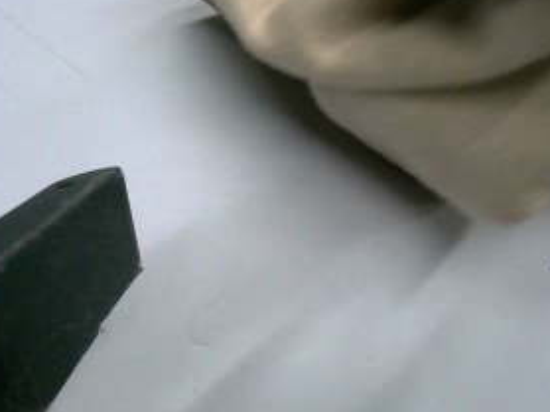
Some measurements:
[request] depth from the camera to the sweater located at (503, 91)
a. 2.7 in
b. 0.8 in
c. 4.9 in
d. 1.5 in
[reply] c.
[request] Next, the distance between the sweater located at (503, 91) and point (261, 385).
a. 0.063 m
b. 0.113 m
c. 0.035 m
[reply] b.
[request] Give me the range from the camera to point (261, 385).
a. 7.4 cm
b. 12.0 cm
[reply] b.
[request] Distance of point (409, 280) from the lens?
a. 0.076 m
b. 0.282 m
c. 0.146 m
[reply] c.
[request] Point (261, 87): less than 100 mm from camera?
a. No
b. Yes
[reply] a.
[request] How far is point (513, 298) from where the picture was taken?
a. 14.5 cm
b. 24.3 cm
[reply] a.
